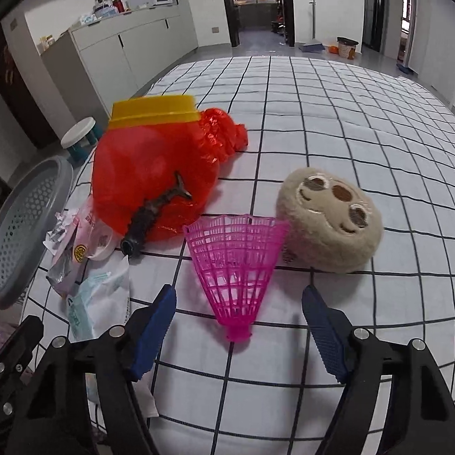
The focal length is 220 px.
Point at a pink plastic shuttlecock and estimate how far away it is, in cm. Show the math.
Pixel: (241, 269)
Edges: (191, 257), (267, 284)
Size in the image = √((267 - 191)² + (284 - 257)²) = 81 px
True size ≈ 4.7 cm
Depth = focal length · true size / size in the image = 220 · 4.7 / 81 = 12.8 cm
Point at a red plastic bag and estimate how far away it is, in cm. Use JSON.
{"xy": [136, 163], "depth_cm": 13.1}
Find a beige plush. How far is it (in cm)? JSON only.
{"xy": [337, 225], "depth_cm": 10.9}
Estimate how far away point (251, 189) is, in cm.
17.8
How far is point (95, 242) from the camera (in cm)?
16.1
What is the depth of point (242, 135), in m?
0.19
